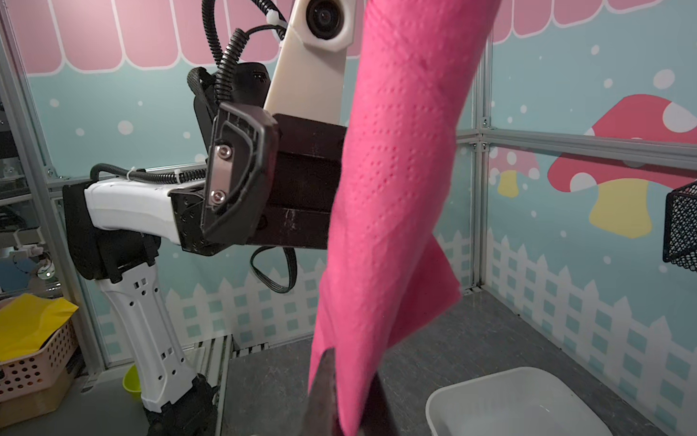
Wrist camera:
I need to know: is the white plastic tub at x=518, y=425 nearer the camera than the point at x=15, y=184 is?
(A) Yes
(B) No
(A)
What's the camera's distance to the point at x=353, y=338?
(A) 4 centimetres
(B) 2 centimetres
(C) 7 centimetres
(C)
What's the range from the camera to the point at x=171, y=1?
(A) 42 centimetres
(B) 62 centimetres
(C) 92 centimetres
(B)
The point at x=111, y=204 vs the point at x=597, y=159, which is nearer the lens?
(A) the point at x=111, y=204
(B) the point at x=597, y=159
(A)
